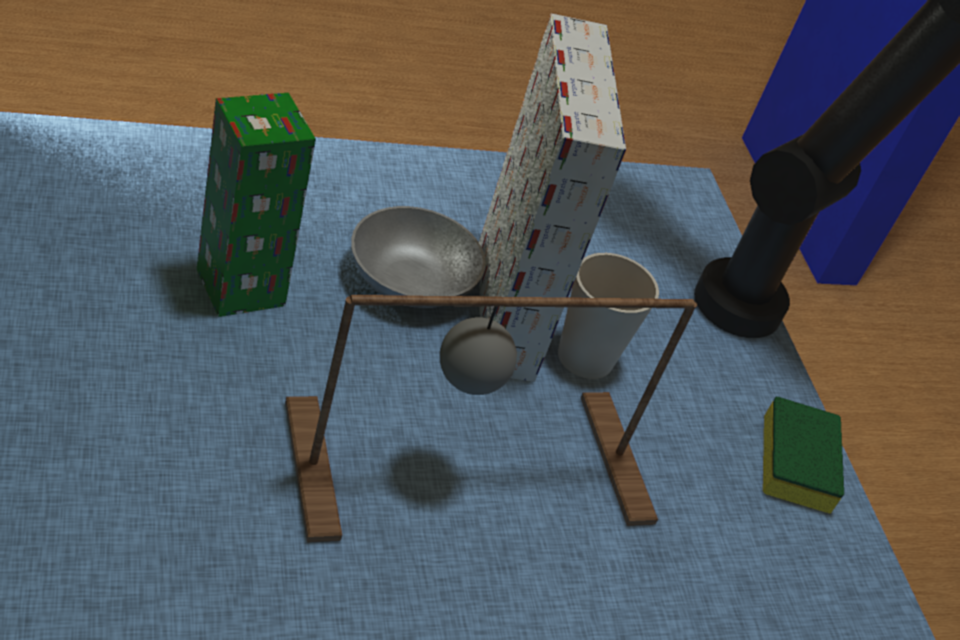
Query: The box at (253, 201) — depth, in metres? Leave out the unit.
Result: 1.17
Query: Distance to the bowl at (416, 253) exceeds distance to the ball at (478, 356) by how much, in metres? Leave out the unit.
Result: 0.34
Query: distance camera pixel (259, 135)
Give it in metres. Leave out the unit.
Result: 1.13
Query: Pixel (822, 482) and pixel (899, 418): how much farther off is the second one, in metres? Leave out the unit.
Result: 1.35
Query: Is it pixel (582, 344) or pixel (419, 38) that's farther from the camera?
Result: pixel (419, 38)
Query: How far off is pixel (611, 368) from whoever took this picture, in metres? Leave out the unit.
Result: 1.32
